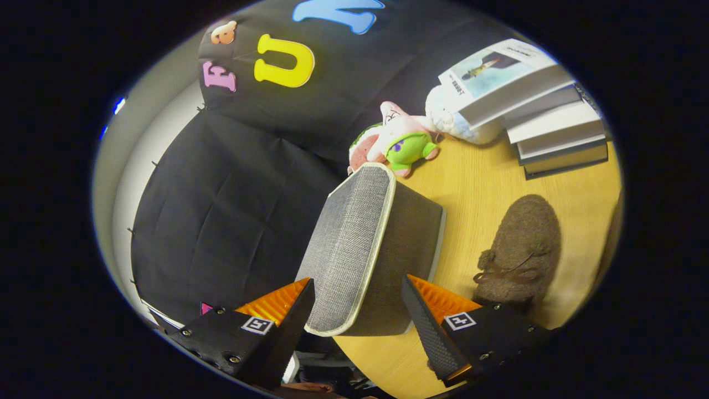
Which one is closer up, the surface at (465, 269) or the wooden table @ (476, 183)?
That's the surface at (465, 269).
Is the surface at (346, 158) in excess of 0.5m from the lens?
yes
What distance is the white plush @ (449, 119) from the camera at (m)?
I'd estimate 0.259m.
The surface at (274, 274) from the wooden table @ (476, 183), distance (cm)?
My estimate is 99.9cm.
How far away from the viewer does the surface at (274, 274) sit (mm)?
Roughly 849mm.
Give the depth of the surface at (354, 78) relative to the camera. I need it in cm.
About 45.9cm from the camera.
